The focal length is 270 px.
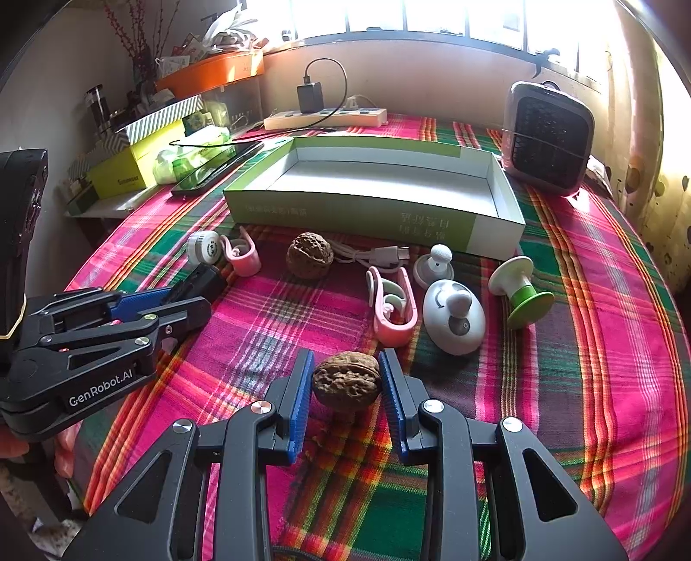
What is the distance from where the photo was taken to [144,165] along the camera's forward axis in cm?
34.9

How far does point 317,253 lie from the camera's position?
15.9 cm

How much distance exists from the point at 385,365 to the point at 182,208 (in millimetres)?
307

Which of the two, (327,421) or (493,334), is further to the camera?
(493,334)

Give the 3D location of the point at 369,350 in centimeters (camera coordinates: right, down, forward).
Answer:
(1.4, 3.2, 13.7)

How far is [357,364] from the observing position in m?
0.105

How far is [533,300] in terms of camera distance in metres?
0.114

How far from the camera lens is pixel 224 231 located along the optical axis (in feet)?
0.739

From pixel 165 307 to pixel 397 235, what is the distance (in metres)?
0.159

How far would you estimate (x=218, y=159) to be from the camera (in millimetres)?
361

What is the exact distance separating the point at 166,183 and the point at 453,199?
0.432 m

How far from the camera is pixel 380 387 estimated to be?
0.105 metres

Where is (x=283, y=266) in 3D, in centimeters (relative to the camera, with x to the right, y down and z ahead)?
(-4.3, -1.6, 18.6)

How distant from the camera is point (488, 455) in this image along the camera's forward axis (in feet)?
0.201

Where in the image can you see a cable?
(376, 255)

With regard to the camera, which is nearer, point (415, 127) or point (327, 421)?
point (327, 421)

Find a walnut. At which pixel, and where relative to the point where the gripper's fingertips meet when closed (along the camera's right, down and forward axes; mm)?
(347,380), offset (0, -1, -29)

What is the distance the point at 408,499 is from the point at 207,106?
73.4cm

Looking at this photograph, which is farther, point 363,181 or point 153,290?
point 363,181
